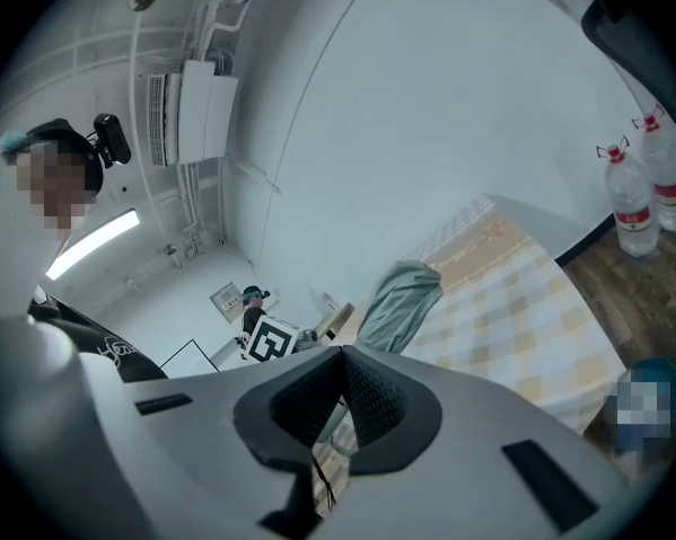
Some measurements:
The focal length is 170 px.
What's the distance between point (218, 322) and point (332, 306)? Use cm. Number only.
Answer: 183.1
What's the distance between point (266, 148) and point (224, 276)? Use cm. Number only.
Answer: 223.0
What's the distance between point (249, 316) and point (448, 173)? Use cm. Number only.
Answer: 194.3
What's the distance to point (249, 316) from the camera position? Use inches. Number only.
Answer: 60.6
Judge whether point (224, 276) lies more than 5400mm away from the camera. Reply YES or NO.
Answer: NO
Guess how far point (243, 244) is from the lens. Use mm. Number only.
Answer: 2714
